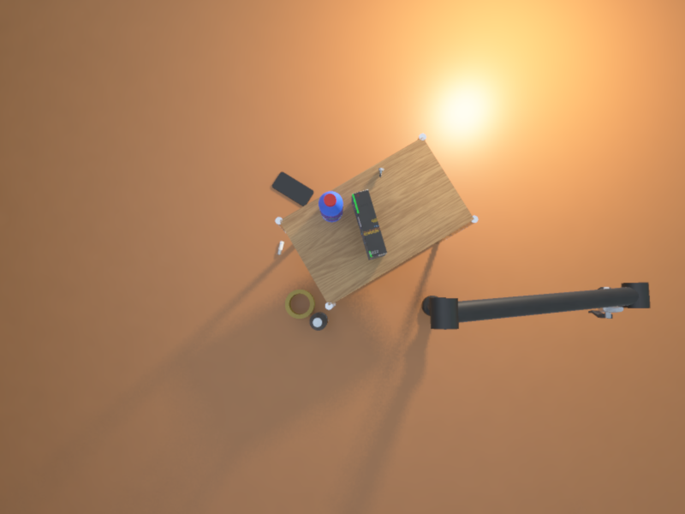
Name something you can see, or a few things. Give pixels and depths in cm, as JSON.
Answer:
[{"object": "box", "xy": [368, 224], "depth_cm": 109.2}, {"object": "bottle", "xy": [330, 206], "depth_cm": 106.2}]

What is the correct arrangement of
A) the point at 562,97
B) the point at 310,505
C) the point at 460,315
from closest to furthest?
the point at 460,315, the point at 310,505, the point at 562,97

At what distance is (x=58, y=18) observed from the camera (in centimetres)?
174.7

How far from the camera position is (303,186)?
1.671 m

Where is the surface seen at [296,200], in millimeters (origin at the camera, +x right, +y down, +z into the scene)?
(-174, -216, 1666)

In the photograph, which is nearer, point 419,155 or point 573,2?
point 419,155

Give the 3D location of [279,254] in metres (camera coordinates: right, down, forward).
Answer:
(-0.236, -0.008, 1.649)

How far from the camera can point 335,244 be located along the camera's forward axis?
1.178 m

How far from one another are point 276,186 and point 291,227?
1.757ft

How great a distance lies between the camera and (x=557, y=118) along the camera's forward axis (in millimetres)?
1697

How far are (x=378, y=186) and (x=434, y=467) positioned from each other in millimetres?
1052

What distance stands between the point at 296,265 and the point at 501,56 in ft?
3.743

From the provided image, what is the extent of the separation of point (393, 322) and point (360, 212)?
0.658 meters

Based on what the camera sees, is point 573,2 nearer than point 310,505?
No

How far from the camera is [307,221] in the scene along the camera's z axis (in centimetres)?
118.4

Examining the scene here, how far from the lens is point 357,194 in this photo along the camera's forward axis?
110.0cm

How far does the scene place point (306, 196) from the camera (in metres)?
1.667

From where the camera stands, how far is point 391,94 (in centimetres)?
171.0
